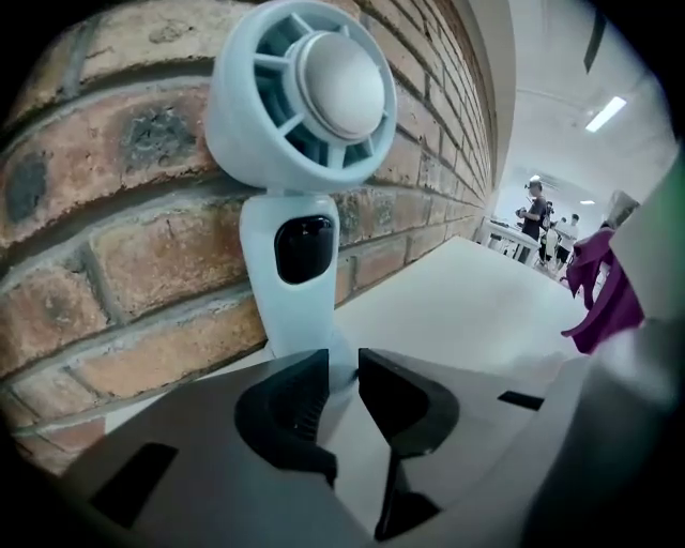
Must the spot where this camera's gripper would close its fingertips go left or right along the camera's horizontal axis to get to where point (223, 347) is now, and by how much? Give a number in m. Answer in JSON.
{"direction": "left", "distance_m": 0.096}

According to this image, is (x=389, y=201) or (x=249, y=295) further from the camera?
(x=389, y=201)

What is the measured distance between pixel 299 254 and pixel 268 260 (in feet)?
0.043

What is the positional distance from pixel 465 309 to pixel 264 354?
0.245 m

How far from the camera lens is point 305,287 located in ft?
0.247

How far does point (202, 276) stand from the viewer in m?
0.076

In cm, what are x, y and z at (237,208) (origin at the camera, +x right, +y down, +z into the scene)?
(-5.6, -3.5, 7.5)

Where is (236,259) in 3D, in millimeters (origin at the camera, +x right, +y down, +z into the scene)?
(-62, -8, 86)

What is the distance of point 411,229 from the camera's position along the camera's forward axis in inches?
8.97

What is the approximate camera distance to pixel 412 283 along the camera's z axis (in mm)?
231

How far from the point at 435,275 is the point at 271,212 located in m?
0.278

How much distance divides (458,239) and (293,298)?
0.610 meters

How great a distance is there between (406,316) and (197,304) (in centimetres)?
18.9

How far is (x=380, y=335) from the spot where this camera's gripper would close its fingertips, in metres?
0.049

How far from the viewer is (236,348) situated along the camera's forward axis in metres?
0.108

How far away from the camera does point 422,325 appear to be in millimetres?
162

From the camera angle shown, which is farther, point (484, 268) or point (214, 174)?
point (484, 268)

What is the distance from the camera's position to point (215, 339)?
9.4 cm

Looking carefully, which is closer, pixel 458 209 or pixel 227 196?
pixel 227 196

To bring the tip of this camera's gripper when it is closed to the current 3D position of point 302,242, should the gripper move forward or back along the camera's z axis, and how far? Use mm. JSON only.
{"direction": "back", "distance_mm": 45}

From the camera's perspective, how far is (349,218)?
0.135m

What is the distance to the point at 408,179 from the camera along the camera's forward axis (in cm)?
17.1

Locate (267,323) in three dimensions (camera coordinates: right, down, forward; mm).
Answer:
(-39, 26, 78)

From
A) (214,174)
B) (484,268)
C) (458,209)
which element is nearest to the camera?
(214,174)

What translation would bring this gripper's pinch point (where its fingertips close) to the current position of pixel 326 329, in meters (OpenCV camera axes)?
(-0.018, -0.013, 0.003)

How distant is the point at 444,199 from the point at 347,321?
322mm

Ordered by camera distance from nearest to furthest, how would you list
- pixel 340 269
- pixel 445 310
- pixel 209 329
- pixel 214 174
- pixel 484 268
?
pixel 214 174 → pixel 209 329 → pixel 340 269 → pixel 445 310 → pixel 484 268
